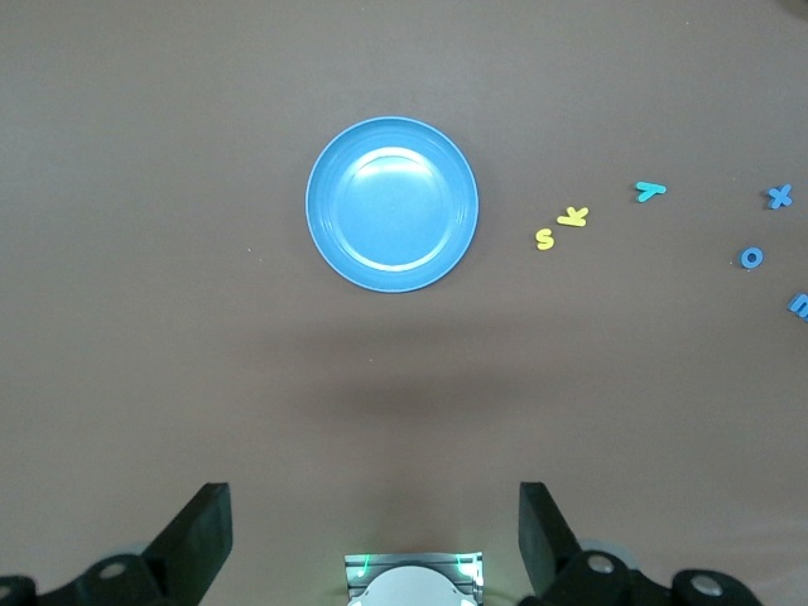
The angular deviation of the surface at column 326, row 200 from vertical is 69°.
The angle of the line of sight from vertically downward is 12°.
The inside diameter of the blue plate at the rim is 18.6 centimetres.
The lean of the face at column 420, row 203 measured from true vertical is 89°.
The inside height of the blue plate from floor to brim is 1.6 centimetres.
